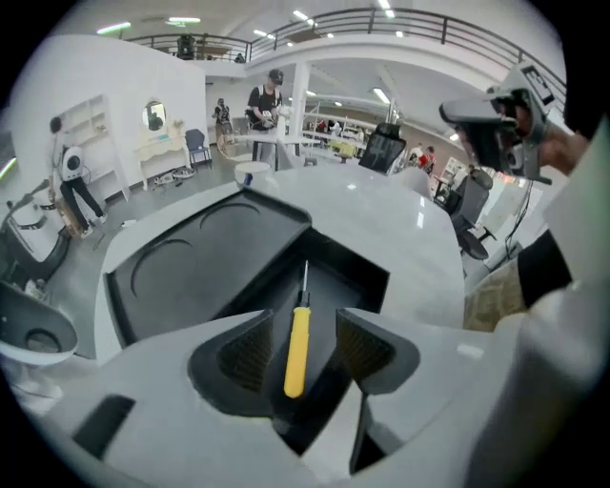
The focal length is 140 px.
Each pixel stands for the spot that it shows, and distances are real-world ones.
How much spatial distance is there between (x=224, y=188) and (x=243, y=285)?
383 millimetres

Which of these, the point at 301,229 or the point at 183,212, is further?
the point at 183,212

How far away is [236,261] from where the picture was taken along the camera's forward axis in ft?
0.457

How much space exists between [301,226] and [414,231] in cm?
36.8

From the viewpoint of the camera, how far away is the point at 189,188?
184.0 centimetres

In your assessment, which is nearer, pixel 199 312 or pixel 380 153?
pixel 199 312

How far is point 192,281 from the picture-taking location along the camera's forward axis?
114 mm

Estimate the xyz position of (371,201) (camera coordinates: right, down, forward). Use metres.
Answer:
(0.221, -0.128, 0.453)

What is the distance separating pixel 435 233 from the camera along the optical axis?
381 mm

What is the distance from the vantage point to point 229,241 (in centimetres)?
15.6

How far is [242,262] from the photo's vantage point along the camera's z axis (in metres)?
0.140

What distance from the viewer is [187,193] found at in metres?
1.733

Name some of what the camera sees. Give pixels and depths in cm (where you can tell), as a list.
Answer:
- matte black container (190, 267): 12.3 cm
- slim yellow-handled screwdriver (297, 344)

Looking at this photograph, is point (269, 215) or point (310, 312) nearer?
point (310, 312)

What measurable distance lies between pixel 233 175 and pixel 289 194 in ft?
8.274

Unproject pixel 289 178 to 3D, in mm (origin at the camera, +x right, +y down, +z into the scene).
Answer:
(-60, -218, 489)

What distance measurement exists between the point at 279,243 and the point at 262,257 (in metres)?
0.028

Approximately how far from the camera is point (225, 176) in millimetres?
2240
